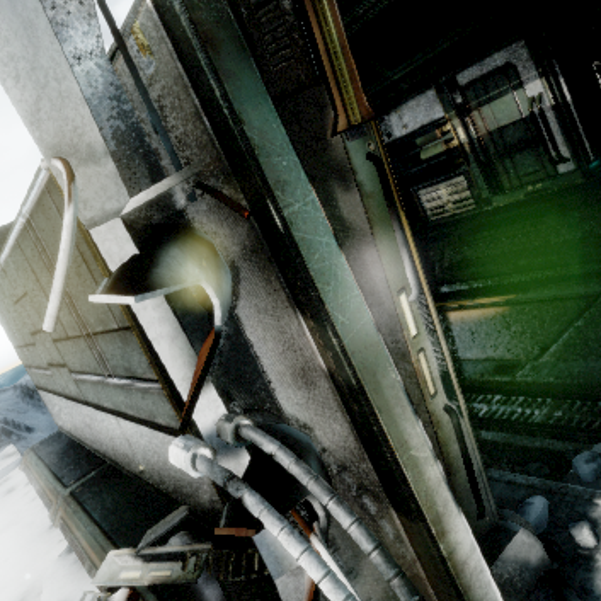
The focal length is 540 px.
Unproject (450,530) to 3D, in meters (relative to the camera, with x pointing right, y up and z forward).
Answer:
(0.51, -0.79, 1.95)

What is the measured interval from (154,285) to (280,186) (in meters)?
0.62

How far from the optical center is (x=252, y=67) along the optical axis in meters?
1.67

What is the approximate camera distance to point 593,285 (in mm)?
6191

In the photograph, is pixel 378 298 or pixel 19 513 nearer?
pixel 378 298

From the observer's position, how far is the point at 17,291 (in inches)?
234

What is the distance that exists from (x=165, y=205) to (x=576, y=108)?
9.76m

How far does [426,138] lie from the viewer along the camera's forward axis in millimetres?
11347

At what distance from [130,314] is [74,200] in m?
2.26

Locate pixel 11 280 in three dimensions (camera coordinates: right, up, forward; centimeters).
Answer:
(-324, 24, 594)

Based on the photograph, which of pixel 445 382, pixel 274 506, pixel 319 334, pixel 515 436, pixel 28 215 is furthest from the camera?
pixel 515 436

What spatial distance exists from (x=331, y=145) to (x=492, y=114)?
9.43 meters

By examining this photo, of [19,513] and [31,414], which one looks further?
[31,414]

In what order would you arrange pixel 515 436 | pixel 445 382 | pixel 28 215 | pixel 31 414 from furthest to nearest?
pixel 31 414, pixel 515 436, pixel 28 215, pixel 445 382

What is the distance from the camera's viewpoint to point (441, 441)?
2.02 metres

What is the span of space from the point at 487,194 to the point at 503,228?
7.44ft

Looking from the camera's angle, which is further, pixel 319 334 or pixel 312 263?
pixel 319 334

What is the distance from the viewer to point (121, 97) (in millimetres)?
1999

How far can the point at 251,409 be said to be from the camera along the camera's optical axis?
2.22 metres

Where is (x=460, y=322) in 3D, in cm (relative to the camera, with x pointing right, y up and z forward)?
(202, -26, 705)

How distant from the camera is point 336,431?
2140 millimetres

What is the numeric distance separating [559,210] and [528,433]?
17.1 feet

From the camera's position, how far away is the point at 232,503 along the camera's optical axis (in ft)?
4.61
